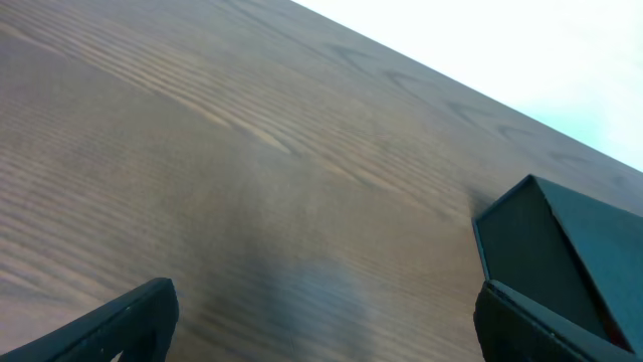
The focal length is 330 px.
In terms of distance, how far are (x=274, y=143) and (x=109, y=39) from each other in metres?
0.199

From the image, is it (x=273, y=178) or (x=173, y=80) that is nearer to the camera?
(x=273, y=178)

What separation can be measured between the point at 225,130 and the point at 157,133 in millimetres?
58

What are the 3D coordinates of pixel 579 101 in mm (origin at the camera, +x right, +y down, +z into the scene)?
(479, -151, 605)

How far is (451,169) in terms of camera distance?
401 millimetres

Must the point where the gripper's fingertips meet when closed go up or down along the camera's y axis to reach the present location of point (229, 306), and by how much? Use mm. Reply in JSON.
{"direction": "down", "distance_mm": 47}

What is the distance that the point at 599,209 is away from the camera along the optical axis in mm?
293

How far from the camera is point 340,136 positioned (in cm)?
36.2

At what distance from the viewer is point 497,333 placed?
8.3 centimetres

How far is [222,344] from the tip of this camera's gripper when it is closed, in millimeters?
133

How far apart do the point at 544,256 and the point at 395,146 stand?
0.190m

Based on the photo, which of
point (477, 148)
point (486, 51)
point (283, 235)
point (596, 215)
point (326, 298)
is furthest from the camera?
point (486, 51)

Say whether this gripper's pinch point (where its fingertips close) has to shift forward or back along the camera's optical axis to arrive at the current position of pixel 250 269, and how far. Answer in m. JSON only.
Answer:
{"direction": "forward", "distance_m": 0.135}

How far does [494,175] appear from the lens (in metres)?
0.430

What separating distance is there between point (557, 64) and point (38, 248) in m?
0.738

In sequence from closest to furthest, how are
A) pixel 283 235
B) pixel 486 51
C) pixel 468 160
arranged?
pixel 283 235
pixel 468 160
pixel 486 51

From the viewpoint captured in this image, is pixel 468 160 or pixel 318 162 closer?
pixel 318 162

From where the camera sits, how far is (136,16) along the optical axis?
0.366 metres

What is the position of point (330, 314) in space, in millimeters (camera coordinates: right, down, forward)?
(4, 94, 230)

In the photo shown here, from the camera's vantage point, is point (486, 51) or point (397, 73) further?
point (486, 51)

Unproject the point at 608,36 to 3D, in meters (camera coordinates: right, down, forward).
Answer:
(0.472, -0.240, 0.536)

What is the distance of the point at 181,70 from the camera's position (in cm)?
33.5

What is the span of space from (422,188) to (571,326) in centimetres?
29.7

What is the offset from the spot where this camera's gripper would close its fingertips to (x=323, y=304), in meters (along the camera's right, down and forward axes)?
(0.000, 0.054, 0.138)

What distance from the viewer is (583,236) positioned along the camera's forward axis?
0.815 ft

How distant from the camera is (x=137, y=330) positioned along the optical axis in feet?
0.255

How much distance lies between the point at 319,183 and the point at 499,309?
23.2cm
